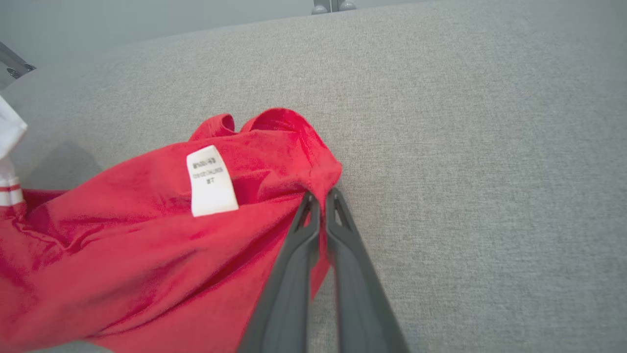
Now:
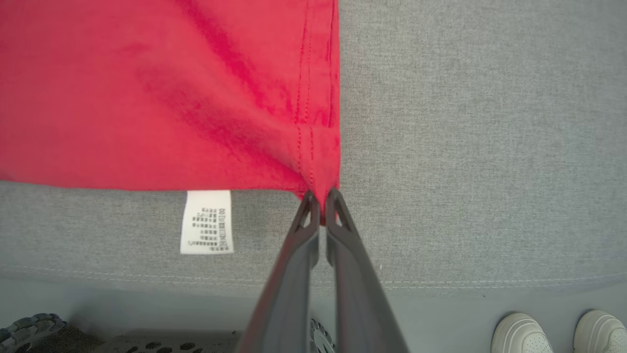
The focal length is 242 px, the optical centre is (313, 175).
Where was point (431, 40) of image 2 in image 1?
[576, 236]
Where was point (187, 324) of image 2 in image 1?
out of view
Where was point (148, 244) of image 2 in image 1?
out of view
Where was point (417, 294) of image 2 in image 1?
out of view
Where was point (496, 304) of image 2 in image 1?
out of view
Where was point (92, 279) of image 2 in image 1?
out of view
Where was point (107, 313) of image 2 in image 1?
out of view
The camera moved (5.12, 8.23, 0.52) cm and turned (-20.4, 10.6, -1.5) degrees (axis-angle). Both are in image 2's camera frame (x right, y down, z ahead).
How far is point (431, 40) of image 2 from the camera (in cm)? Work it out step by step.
In image 1: (576, 236)
Lens distortion: too large to triangulate
Depth by eye ≈ 17.2 cm
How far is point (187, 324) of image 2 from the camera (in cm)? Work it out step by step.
In image 1: out of view, so can't triangulate
Depth by eye ≈ 18.5 cm
